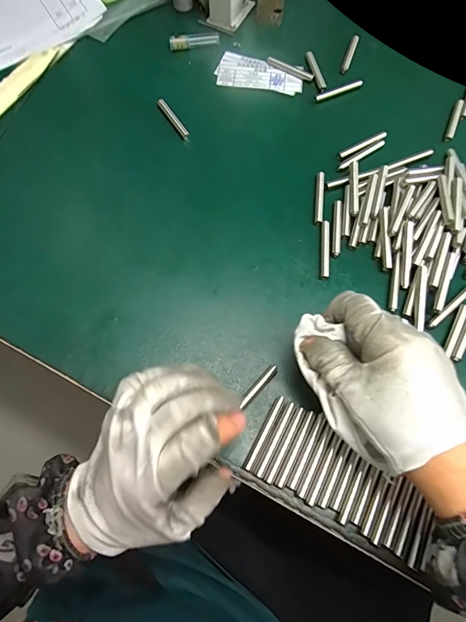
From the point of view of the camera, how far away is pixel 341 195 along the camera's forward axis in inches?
14.32

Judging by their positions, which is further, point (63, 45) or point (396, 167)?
point (63, 45)

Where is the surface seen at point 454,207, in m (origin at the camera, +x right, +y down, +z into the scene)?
(0.198, -0.093, 0.338)

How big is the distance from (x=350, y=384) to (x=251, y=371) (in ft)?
0.310

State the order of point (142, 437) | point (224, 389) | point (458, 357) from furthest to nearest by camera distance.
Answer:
point (458, 357) > point (224, 389) > point (142, 437)

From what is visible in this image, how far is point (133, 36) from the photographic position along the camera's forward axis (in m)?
0.450

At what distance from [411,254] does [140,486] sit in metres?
0.280

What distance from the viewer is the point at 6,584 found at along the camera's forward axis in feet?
0.783

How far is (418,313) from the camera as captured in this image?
0.311 metres

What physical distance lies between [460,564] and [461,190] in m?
0.302

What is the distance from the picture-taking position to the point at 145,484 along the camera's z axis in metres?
0.217

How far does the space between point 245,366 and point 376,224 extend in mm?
178

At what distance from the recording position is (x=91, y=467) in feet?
0.840

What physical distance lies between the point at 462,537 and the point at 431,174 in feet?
1.010

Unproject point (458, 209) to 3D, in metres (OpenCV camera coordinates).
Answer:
(0.201, -0.090, 0.337)

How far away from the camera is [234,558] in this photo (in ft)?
1.591

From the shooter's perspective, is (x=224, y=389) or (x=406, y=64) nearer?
(x=224, y=389)

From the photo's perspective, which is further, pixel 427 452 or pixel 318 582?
pixel 318 582

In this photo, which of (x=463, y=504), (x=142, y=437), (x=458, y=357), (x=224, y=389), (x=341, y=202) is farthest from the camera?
(x=341, y=202)

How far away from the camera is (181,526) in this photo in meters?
0.236

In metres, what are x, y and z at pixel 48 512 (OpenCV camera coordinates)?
(-0.121, 0.133, 0.249)

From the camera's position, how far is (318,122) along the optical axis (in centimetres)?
40.0

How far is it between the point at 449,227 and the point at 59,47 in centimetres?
47.8
